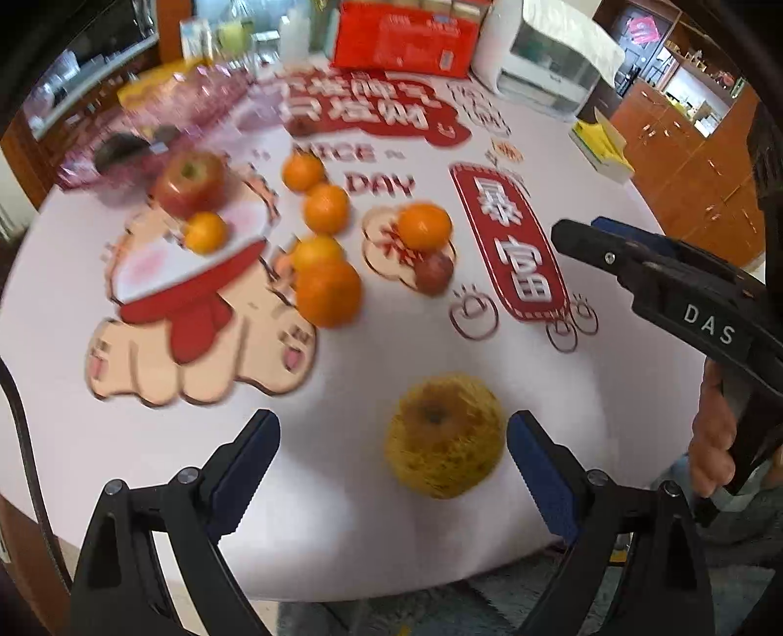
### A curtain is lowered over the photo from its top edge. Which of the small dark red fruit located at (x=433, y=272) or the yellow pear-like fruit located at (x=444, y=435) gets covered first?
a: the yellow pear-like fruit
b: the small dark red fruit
b

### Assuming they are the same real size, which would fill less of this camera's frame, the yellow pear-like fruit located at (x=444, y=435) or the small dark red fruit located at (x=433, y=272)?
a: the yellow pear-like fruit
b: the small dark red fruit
b

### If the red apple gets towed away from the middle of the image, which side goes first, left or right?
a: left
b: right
a

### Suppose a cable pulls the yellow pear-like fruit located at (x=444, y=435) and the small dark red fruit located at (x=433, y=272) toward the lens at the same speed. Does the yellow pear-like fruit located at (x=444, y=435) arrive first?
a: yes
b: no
a

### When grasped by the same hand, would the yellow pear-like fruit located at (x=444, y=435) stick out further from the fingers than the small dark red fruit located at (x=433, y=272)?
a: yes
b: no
a

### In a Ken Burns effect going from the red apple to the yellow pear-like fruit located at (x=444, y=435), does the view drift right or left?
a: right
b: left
a

